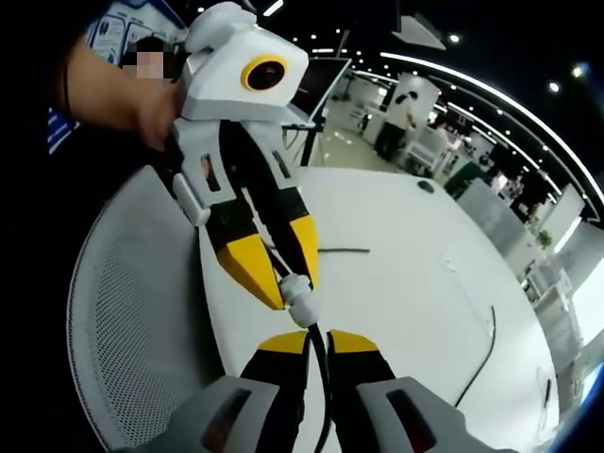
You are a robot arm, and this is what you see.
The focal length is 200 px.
Between point (190, 101) and point (427, 185), the one more in the foreground is point (190, 101).
The camera is separated from the gland at pixel (297, 292) by 4.5 inches.
Looking through the camera, point (409, 124) is about 109.9 inches away.
Measured from the camera, point (331, 147) is 119.6 inches away.
Point (401, 236) has a depth from the camera of 20.4 inches.
